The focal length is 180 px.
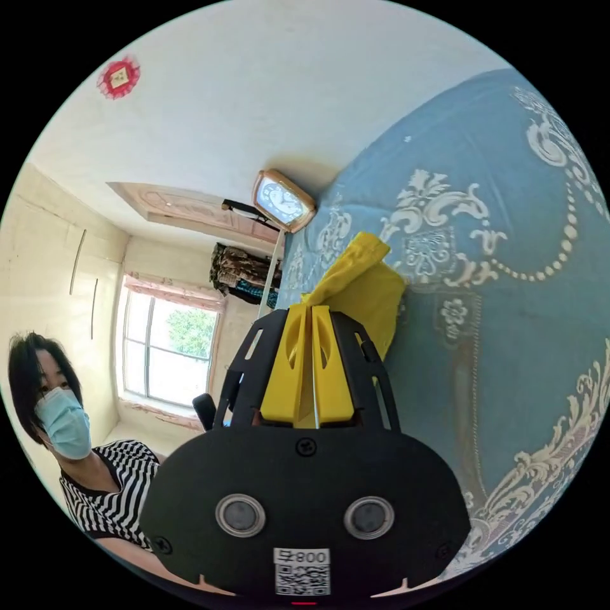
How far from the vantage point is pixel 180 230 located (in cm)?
214.3

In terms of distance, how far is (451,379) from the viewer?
0.661 ft

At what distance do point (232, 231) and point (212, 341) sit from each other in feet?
7.75

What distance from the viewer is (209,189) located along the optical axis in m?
1.08

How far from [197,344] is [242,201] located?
3341 millimetres

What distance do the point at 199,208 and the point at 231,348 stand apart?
2851mm

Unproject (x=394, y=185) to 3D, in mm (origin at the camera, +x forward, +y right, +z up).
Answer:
(383, 244, 346)

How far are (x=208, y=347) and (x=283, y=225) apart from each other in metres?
3.40

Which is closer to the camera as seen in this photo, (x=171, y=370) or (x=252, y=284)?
(x=252, y=284)

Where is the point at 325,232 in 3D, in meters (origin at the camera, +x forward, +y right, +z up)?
(0.775, 0.085, 0.362)

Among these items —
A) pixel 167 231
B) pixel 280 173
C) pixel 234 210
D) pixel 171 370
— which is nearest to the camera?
pixel 280 173

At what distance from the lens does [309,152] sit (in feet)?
2.10

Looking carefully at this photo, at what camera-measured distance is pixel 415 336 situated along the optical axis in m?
0.28

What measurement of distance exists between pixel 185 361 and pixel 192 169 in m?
3.92

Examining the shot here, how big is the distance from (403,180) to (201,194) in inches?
63.85

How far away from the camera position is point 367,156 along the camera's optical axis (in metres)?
0.52

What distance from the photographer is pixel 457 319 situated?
0.22m

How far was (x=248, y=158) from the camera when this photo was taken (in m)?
0.73

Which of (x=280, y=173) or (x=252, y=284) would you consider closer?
(x=280, y=173)

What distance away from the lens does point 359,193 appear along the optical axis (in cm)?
54.2

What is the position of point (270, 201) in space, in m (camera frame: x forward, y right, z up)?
(1.047, -0.243, 0.727)

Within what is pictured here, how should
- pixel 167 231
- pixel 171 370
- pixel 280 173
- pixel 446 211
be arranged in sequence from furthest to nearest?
pixel 171 370 > pixel 167 231 > pixel 280 173 > pixel 446 211

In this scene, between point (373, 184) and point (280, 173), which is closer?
point (373, 184)
